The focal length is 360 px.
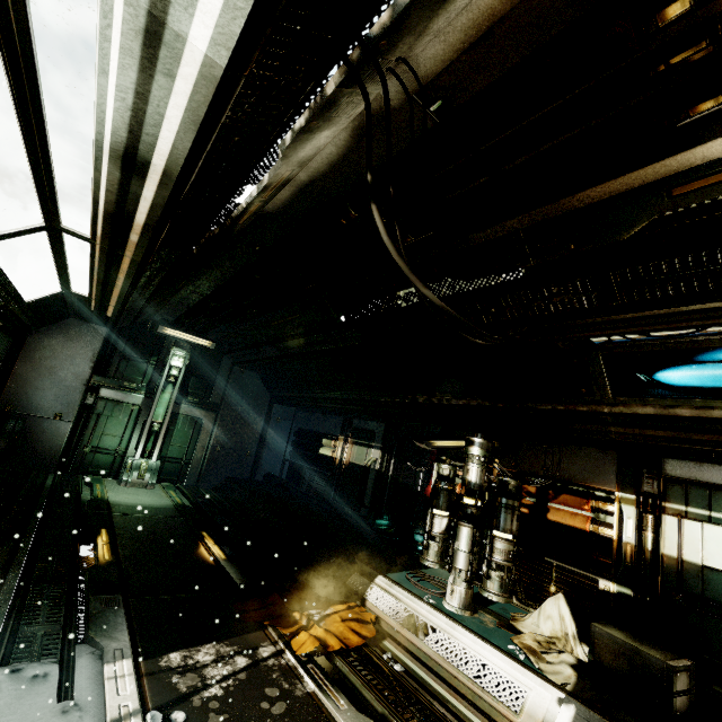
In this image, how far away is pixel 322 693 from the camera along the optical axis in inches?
136

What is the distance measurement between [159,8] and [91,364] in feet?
35.4

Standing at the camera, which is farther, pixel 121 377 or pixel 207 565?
pixel 121 377

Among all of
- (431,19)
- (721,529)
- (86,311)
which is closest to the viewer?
(431,19)

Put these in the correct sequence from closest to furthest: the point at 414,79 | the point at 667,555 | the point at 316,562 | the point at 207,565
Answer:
the point at 414,79 → the point at 667,555 → the point at 207,565 → the point at 316,562

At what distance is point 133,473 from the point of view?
982cm

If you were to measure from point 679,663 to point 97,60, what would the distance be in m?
6.78

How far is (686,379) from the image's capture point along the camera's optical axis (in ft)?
14.0

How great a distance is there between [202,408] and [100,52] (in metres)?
11.0

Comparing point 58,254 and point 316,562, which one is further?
point 316,562

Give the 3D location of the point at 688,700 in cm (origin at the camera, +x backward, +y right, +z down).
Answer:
(-361, 327, 339)

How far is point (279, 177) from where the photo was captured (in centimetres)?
337

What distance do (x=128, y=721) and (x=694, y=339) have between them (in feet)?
19.3

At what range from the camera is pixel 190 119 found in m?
2.20

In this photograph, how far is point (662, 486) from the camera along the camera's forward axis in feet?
16.0

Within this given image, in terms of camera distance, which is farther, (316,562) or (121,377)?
(121,377)

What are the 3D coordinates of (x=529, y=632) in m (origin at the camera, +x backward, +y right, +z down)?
(-4.55, 2.13, 3.42)

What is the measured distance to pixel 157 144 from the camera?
2480 mm

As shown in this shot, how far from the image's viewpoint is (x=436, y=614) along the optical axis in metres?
4.85

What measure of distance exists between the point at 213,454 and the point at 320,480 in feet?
12.1

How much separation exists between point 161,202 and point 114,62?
1.35 meters

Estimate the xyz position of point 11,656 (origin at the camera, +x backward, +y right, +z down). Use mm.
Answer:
(-3117, -3015, 2547)

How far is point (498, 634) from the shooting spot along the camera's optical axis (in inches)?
180
